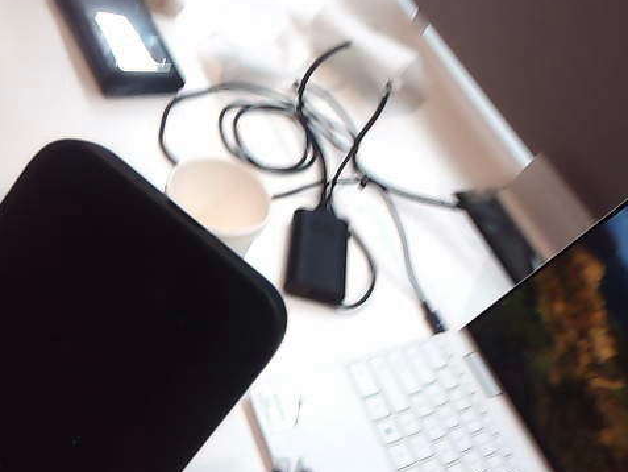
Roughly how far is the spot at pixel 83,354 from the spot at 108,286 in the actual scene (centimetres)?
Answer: 2.0 centimetres.
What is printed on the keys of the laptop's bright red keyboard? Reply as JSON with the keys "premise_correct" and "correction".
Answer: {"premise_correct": false, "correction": "The keyboard is white or silvery, not bright red, and the markings on its keys are too blurry to read."}
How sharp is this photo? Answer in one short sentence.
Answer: It is blurry, with soft edges on most objects.
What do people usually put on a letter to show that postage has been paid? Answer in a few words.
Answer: A postage stamp
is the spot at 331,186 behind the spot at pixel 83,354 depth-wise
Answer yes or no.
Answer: Yes.
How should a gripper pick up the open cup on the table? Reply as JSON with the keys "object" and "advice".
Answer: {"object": "cup", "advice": "Grip it gently around the sides and keep it upright, in case it holds liquid."}
